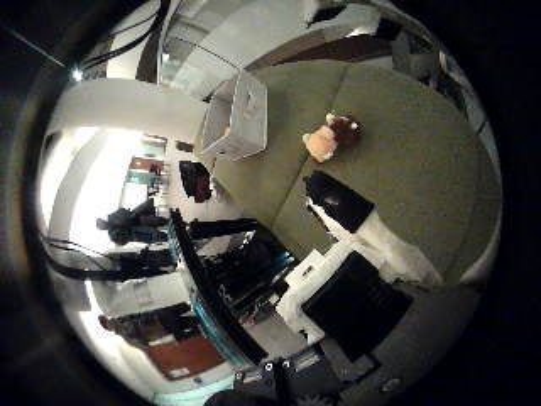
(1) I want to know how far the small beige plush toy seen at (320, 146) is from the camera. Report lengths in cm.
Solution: 28.1
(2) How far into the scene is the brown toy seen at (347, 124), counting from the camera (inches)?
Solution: 9.3
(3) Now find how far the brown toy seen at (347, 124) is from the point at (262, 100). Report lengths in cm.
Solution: 39.5
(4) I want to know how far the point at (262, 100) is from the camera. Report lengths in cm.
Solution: 46.3
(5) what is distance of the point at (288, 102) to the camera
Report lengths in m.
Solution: 0.423
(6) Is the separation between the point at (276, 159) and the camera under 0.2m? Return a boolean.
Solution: False
